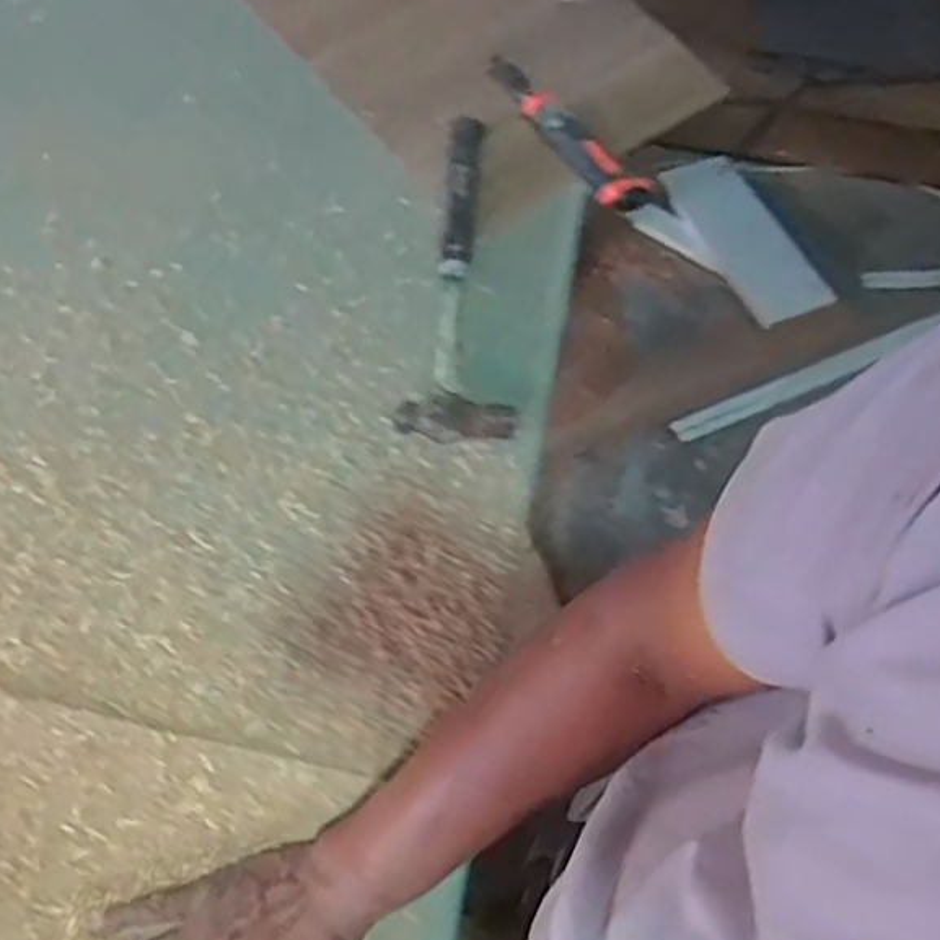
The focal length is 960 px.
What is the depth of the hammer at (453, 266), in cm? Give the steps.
Edges: (486, 126), (425, 437)
Real size across the line of sight ≈ 24.9 cm
Apparent size = sqrt((486 - 425)^2 + (437 - 126)^2) = 317 px
Distance = focal length * real size / apparent size = 960 * 24.9 / 317 = 75.4 cm
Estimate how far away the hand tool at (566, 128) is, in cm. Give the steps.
Edges: (489, 64), (672, 214)
Real size across the line of sight ≈ 19.9 cm
Apparent size = sqrt((672 - 489)^2 + (214 - 64)^2) = 237 px
Distance = focal length * real size / apparent size = 960 * 19.9 / 237 = 80.6 cm
